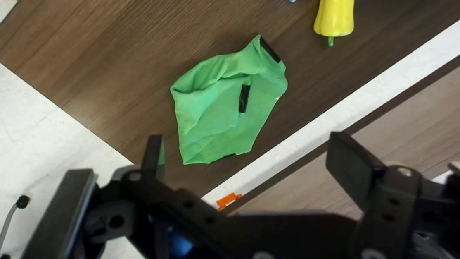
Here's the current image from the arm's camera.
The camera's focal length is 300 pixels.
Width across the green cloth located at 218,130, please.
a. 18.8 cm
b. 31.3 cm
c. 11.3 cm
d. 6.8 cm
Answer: a
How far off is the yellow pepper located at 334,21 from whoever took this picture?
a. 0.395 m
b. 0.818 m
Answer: a
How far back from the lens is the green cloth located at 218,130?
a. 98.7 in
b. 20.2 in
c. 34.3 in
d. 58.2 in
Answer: b
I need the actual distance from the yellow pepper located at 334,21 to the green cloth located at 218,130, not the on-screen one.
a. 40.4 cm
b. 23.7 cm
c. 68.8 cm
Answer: b
